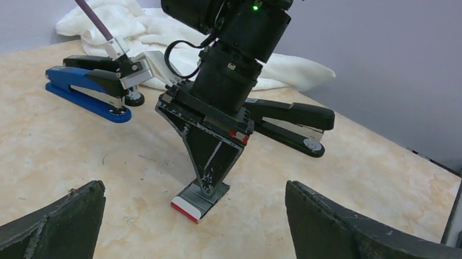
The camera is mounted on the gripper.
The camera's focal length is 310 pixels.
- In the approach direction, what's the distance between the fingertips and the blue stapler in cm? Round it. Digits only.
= 29
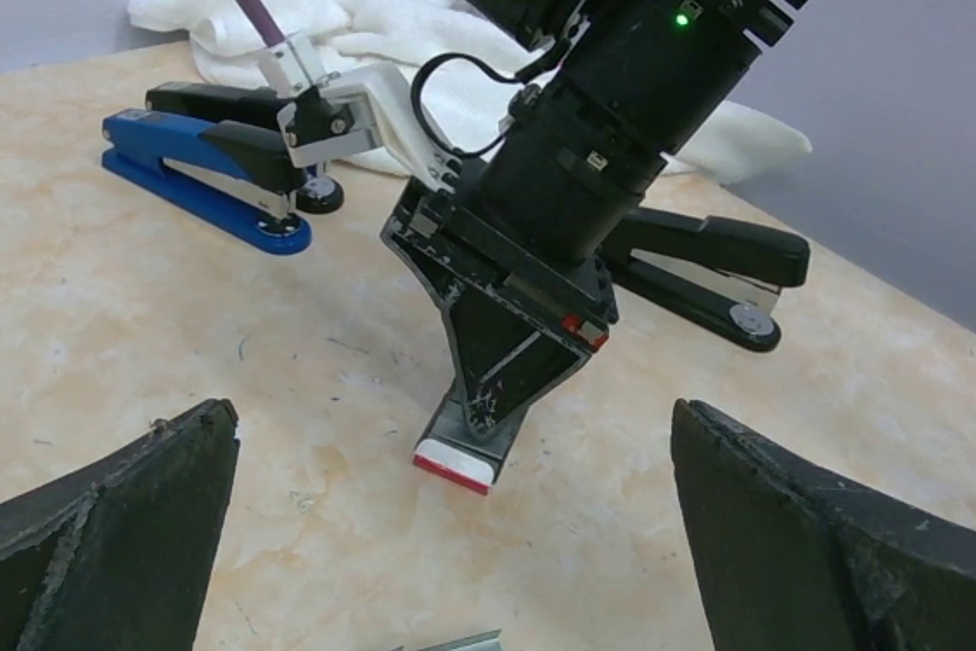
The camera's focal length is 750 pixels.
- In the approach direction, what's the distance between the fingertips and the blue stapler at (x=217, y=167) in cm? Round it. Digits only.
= 28
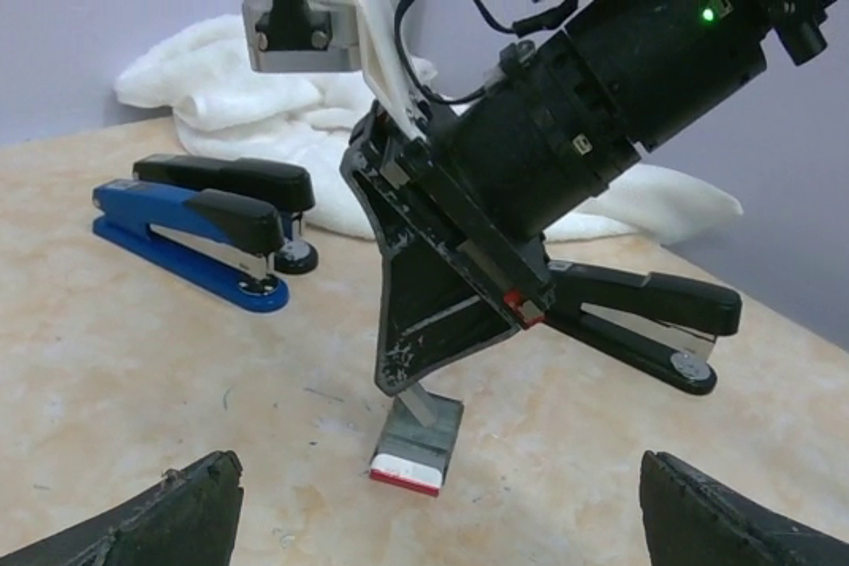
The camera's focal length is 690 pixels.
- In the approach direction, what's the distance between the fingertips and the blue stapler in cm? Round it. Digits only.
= 27
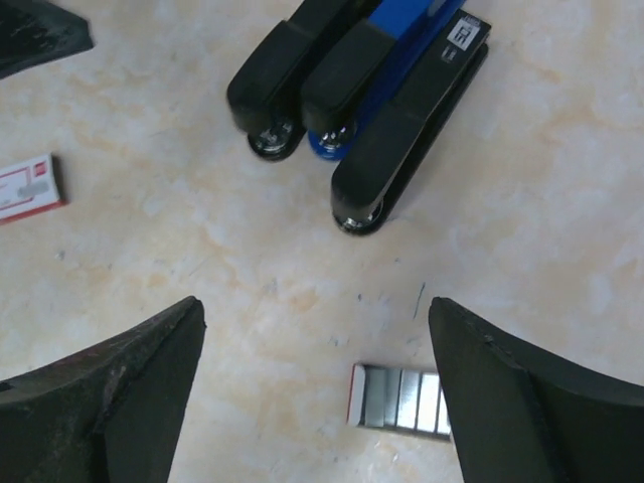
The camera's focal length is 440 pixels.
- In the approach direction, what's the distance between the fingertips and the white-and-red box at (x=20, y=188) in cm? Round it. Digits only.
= 16
